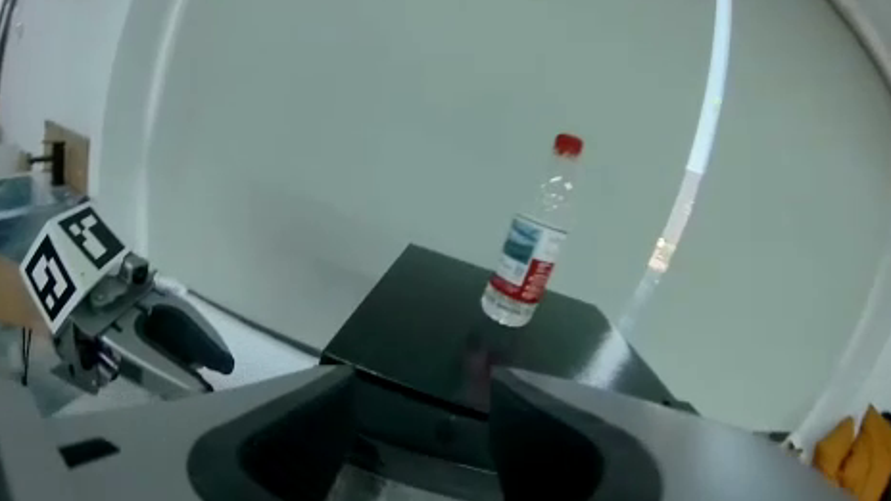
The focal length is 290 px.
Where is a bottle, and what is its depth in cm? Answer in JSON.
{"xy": [538, 231], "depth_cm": 29.9}
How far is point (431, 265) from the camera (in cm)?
46.0
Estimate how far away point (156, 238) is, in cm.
95.5
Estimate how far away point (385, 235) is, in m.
0.814
